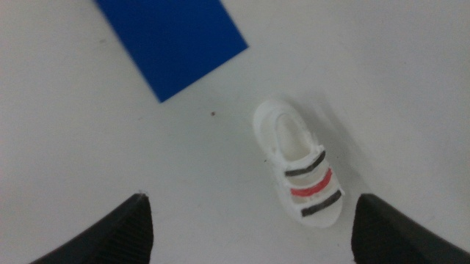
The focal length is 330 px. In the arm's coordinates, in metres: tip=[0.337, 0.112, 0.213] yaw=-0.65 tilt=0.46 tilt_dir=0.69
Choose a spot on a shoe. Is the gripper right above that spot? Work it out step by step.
Shoe: pixel (300, 163)
Where the gripper would land: (218, 188)
Error right in the image: about 0.068 m
Error up in the image: about 0.023 m
Image right, in the arm's axes = (cos(yaw), sin(yaw)) = (cos(-0.65), sin(-0.65)) = (0.796, -0.605)
Image up, in the arm's axes = (-sin(yaw), cos(yaw)) = (0.605, 0.796)
Move = error right * image right + error up * image up = 0.068 * (0.796, -0.605) + 0.023 * (0.605, 0.796) = (0.068, -0.023) m
Target = tip + move = (0.337, 0.112) + (0.068, -0.023) = (0.405, 0.089) m
Length of the move = sqrt(0.068^2 + (-0.023)^2) = 0.072 m
Lined up (within 0.02 m)? 0.072 >= 0.02, so no
